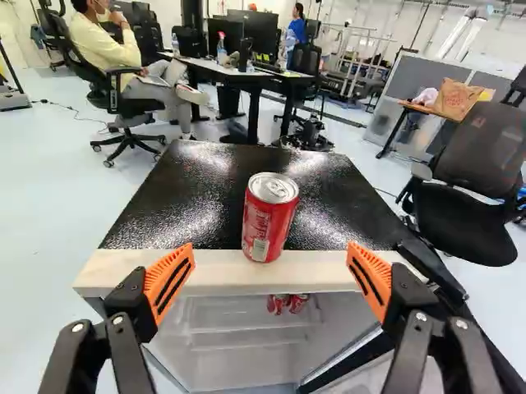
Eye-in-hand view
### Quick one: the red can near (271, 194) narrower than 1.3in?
nope

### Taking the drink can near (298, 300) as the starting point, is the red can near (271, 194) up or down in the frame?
up

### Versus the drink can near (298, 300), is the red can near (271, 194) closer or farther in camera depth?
closer

